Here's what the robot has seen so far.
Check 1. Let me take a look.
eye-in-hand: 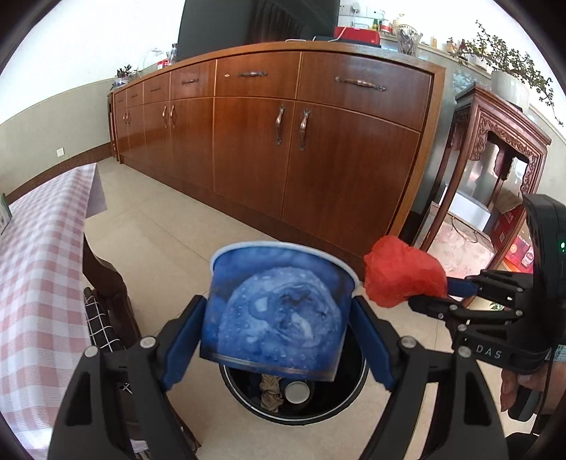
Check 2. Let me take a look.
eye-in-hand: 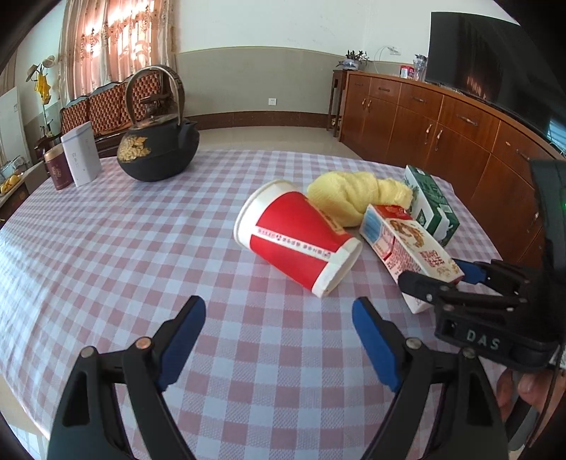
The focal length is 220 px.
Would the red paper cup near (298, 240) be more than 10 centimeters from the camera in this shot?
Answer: yes
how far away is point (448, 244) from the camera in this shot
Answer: ~21.7 centimeters
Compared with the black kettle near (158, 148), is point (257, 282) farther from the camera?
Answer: no
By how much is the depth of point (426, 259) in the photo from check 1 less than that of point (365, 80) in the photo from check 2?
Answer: 114.7 centimeters
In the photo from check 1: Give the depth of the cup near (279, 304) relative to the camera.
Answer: ~7.9 centimeters
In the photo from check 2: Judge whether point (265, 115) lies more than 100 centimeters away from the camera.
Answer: yes
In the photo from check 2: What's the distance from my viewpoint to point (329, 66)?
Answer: ~179.3 centimeters
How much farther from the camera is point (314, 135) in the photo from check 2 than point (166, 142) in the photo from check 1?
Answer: 103.2 centimeters
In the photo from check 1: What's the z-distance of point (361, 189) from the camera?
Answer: ~59.7 centimeters
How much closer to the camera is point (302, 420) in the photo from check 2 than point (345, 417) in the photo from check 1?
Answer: 29.1 centimeters
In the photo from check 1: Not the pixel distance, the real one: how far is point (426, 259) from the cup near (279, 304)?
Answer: ~14.0 centimeters
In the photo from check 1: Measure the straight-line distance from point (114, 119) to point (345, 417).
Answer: ~257.7 centimeters
